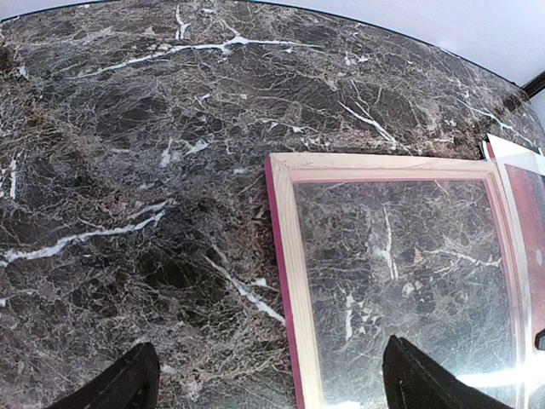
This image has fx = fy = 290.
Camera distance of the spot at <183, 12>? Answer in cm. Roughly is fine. Approx. 29 centimeters
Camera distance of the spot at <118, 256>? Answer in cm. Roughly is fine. Approx. 20 centimeters
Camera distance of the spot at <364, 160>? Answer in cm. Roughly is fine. Approx. 26 centimeters
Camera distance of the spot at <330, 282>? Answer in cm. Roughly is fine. Approx. 23 centimeters
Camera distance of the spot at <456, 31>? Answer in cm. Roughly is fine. Approx. 39 centimeters
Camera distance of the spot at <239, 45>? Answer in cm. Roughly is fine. Approx. 29 centimeters
